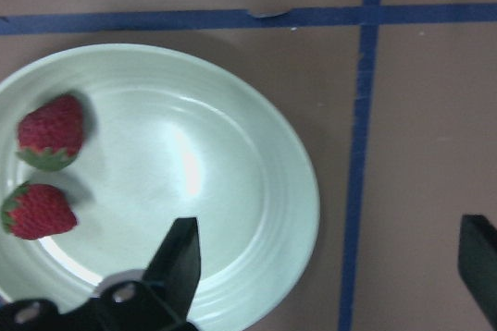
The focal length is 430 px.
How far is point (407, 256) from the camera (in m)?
0.29
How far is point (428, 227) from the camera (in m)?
0.28
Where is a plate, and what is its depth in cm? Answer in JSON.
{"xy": [185, 141], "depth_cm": 24.3}
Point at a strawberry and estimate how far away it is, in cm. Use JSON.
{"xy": [35, 211], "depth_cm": 24.6}
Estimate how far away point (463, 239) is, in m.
0.14
